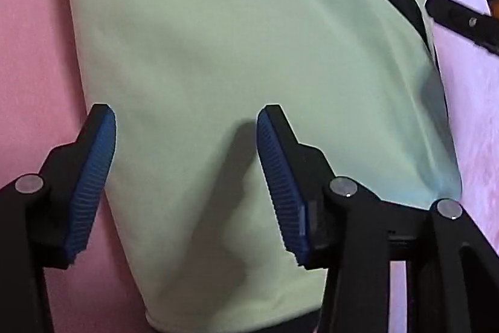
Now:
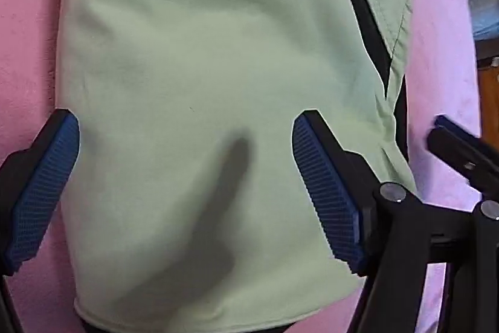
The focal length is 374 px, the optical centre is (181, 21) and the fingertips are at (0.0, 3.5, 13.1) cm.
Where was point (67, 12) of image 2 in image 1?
[75, 36]
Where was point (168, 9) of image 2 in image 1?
[175, 9]
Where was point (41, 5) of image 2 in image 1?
[50, 34]
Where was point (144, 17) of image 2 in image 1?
[153, 24]
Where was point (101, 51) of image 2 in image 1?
[119, 61]
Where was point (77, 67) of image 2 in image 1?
[100, 75]
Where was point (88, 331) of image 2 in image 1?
out of view
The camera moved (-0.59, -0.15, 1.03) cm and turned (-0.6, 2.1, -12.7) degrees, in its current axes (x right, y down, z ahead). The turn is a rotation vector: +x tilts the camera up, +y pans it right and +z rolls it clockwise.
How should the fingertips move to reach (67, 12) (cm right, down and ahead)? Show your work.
Match in image 1: (75, 36)
Lens distortion: small
Corrected for the turn = (75, 36) rotated by (0.6, -2.1, 12.7) degrees = (60, 7)
Parallax in x = 60 - 67 = -7 px, too small to triangulate
Estimated depth: about 14.6 cm
Right of the camera: about -4.6 cm
Down from the camera: about -0.4 cm
Offset = (right, down, depth) - fingertips = (-4.6, -0.4, 14.6) - (0.0, 3.5, 13.1) = (-4.6, -3.9, 1.5) cm
Would the fingertips close on that exact spot? no
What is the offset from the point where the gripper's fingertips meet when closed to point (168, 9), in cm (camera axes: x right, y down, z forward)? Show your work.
Match in image 1: (175, 9)
Lens distortion: small
Corrected for the turn = (175, 9) rotated by (0.6, -2.1, 12.7) degrees = (165, 3)
Parallax in y = 3 - 9 = -6 px, too small to triangulate
Estimated depth: about 15.8 cm
Right of the camera = (x - centre x) * depth / focal length = (168 - 181) * 15.8 / 374 = -0.5 cm
Down from the camera = (y - centre y) * depth / focal length = (9 - 21) * 15.8 / 374 = -0.5 cm
Offset = (right, down, depth) - fingertips = (-0.5, -0.5, 15.8) - (0.0, 3.5, 13.1) = (-0.5, -4.0, 2.7) cm
Would the fingertips close on that exact spot? no
